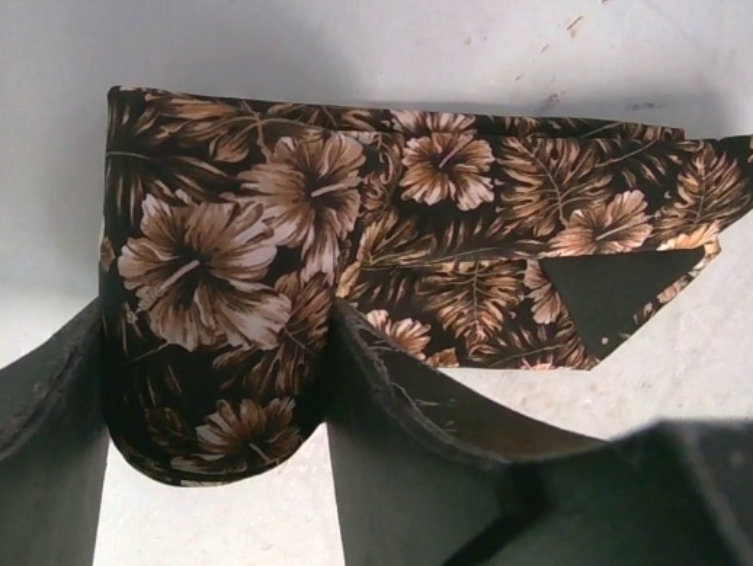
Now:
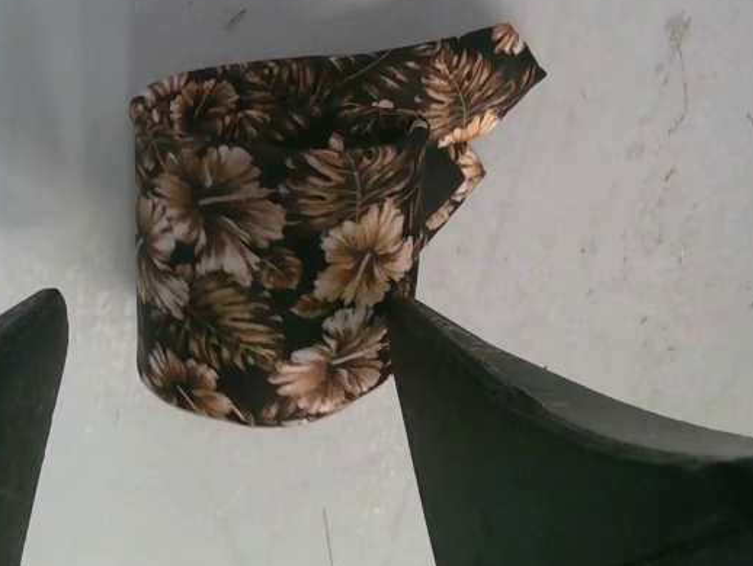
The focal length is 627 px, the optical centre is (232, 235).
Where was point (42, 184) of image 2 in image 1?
hidden
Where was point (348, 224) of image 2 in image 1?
moved
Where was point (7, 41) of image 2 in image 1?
[355, 61]
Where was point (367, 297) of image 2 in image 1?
moved
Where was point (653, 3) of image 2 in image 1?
out of view
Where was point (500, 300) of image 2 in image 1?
hidden
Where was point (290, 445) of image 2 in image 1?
hidden
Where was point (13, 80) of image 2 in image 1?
[344, 99]
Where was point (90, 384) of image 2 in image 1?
hidden
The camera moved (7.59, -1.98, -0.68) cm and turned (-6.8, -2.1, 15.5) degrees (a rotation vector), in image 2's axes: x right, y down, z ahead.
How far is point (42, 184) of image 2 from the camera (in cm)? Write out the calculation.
In image 1: hidden, so can't triangulate
Depth ≈ 16.8 cm
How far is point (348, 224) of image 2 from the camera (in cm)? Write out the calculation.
In image 1: it moved, so can't triangulate
Depth ≈ 12.8 cm
